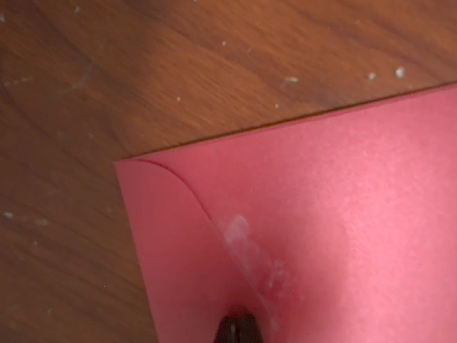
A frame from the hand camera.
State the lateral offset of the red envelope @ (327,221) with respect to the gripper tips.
2.5cm to the right
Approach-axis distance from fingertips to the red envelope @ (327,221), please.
1.0cm
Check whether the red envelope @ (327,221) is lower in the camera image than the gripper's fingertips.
no
